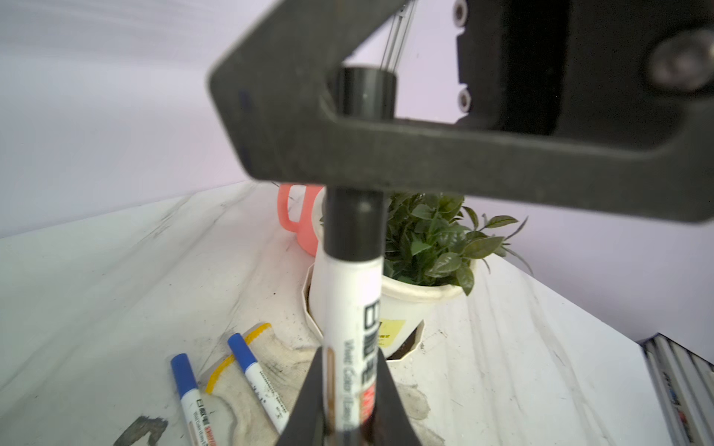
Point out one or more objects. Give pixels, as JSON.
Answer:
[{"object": "black cap", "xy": [366, 92]}, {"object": "black pen", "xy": [352, 294]}]

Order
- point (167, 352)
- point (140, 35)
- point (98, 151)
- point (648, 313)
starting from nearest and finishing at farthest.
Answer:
point (167, 352)
point (140, 35)
point (98, 151)
point (648, 313)

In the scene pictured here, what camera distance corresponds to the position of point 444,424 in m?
0.258

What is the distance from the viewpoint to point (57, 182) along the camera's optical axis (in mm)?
289

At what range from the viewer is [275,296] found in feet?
1.036

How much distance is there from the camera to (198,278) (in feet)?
1.002

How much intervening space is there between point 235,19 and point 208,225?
0.270 metres

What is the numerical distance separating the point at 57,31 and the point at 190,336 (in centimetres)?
30.1

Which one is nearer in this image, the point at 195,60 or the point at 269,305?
the point at 269,305

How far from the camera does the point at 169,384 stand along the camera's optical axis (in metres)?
0.220

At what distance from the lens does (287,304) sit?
0.311 meters

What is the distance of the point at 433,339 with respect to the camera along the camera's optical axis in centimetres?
33.2

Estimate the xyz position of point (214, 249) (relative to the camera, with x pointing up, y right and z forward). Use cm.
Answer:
(-3.8, -18.7, 34.5)

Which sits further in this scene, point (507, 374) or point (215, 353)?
point (507, 374)

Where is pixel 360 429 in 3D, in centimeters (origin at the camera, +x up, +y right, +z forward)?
(-4.7, 0.3, 6.1)

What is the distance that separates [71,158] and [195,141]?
0.134 metres

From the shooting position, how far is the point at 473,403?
0.283 m

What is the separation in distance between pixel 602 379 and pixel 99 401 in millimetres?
592
